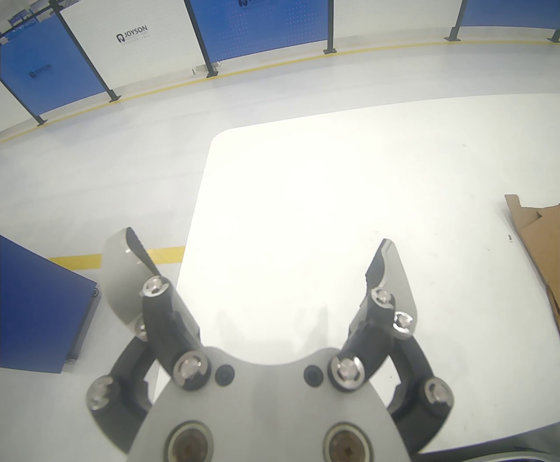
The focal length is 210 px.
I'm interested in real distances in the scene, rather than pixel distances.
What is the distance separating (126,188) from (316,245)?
186.0 centimetres

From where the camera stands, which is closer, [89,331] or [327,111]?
[89,331]

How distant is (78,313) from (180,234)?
2.130ft

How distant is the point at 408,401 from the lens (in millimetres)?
65

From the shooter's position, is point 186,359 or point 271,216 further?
point 271,216

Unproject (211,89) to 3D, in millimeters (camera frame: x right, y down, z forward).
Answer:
(-722, -1678, 2425)

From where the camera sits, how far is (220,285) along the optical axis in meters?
0.30

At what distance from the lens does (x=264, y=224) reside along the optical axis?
35.1 centimetres

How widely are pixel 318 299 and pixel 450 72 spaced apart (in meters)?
2.79

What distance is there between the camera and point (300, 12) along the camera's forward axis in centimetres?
215.3

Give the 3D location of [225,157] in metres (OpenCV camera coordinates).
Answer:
(-0.104, -0.166, 0.474)

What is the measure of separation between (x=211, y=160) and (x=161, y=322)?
1.493ft

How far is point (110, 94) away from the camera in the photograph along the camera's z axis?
9.181 ft

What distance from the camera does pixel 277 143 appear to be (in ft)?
1.54

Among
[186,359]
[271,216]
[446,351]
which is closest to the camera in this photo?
[186,359]

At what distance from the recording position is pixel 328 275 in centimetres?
28.5

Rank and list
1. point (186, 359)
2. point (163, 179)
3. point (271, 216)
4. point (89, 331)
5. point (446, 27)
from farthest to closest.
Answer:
point (446, 27) > point (163, 179) > point (89, 331) > point (271, 216) > point (186, 359)

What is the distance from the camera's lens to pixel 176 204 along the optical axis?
1454mm

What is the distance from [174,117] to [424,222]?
100.81 inches

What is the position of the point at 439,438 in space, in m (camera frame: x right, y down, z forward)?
(0.158, 0.197, 0.175)

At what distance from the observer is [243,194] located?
1.310 ft

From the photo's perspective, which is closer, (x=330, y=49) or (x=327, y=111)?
(x=327, y=111)

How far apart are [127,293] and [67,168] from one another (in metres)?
2.88
